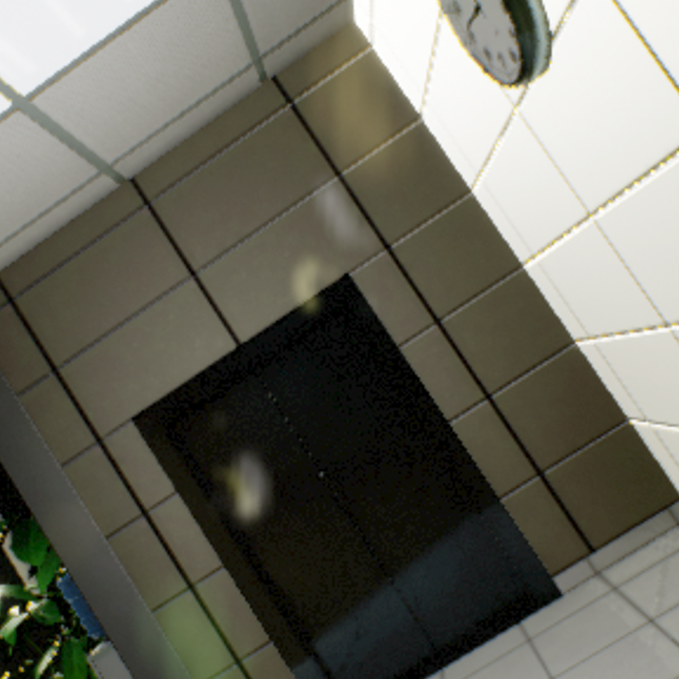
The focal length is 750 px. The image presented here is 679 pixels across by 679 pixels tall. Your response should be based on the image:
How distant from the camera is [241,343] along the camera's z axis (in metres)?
4.30

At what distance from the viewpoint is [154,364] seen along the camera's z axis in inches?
170

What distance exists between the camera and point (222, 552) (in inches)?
166

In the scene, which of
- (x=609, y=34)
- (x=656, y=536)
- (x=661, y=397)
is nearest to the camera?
(x=609, y=34)

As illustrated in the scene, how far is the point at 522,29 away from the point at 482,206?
1967 mm

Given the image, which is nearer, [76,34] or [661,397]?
[76,34]

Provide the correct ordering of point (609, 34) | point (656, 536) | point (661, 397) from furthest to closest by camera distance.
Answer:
point (656, 536), point (661, 397), point (609, 34)

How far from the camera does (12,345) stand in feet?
14.3

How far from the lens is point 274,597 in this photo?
165 inches

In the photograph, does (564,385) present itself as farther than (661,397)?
Yes

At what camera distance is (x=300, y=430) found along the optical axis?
14.4 feet

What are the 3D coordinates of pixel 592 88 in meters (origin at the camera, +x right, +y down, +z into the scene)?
(0.74, -0.74, 2.35)

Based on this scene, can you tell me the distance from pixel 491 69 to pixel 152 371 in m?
2.51

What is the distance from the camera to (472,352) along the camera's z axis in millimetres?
4242

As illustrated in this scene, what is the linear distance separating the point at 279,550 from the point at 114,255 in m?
1.98

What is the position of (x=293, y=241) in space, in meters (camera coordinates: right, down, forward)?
(-0.28, -0.55, 4.31)

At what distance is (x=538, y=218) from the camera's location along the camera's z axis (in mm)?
3529

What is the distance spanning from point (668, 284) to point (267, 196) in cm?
233

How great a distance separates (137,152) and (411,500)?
2487 millimetres

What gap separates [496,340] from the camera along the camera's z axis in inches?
167

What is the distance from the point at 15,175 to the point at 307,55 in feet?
5.89

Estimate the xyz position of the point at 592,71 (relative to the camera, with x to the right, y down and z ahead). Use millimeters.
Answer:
(724, -772, 2295)
